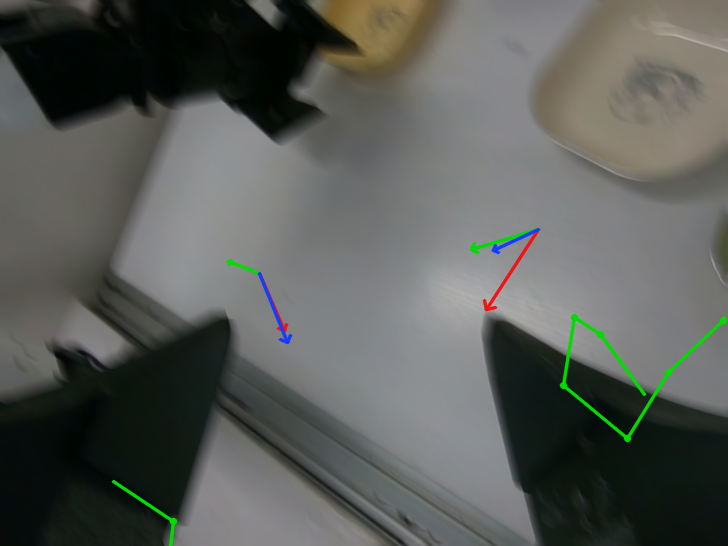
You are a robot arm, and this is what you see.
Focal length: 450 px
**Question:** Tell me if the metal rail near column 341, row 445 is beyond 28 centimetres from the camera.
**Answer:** Yep.

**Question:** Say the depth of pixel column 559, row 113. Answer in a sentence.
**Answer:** The camera depth at pixel column 559, row 113 is 36.9 centimetres.

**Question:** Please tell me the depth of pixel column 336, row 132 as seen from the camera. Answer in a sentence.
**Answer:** Pixel column 336, row 132 sits 51.3 centimetres from the camera.

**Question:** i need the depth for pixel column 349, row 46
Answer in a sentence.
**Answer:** The photo places pixel column 349, row 46 at a depth of 44.0 centimetres.

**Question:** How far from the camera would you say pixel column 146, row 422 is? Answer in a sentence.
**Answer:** The z-distance from the camera to pixel column 146, row 422 is 9.4 centimetres.

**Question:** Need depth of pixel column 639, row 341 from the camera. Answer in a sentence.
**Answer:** The photo places pixel column 639, row 341 at a depth of 30.3 centimetres.

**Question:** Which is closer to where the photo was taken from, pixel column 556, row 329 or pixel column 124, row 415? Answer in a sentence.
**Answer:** Depth-wise, of pixel column 556, row 329 and pixel column 124, row 415, the nearer is pixel column 124, row 415.

